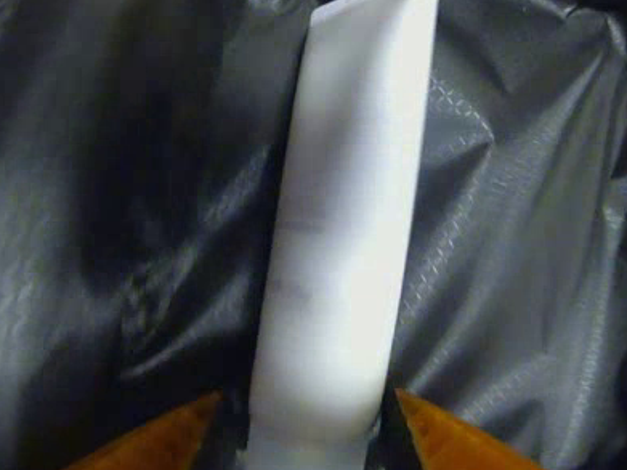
<question>For this image, determine the depth of point <339, 311>. In cm, please. Reply in plain English.</question>
<answer>Roughly 13.7 cm from the viewpoint.</answer>
<question>For this image, determine the depth of point <536, 39>. In cm, please. Reply in plain English.</question>
<answer>Roughly 20.1 cm from the viewpoint.</answer>
<question>For this image, determine the depth of point <374, 303>. In cm, please. Reply in plain English.</question>
<answer>Roughly 13.7 cm from the viewpoint.</answer>
